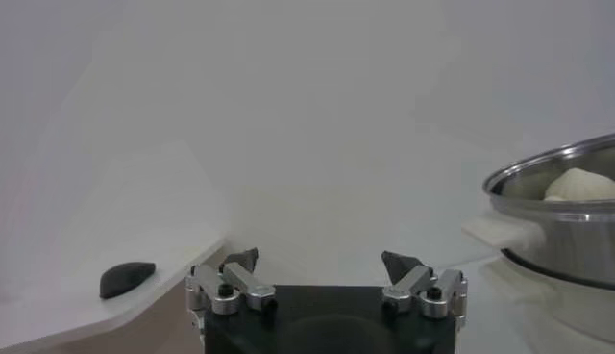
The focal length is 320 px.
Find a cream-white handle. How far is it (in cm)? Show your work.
Location: (503, 231)
Edge pixels: (468, 222), (542, 243)
Span in pixels = √((542 - 468)² + (243 - 222)²) = 77 px
Real span ≈ 8.1 cm
Distance from the camera = focal length × real span / span in pixels = 320 × 8.1 / 77 = 33.7 cm
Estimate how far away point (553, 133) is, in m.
0.619
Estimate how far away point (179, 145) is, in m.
0.695
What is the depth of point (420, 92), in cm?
64.4
